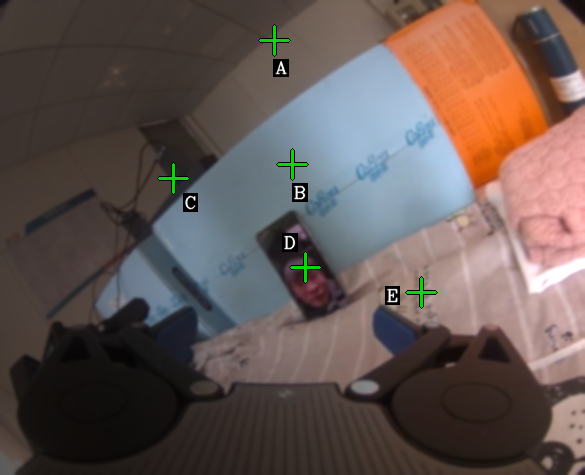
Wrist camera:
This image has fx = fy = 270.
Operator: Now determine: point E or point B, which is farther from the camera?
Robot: point B
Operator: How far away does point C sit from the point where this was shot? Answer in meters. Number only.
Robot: 0.48
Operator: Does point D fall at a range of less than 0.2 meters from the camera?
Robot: Nope.
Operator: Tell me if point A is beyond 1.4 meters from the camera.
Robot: Yep.
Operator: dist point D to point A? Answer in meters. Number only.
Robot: 4.22
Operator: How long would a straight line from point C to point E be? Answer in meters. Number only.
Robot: 0.45
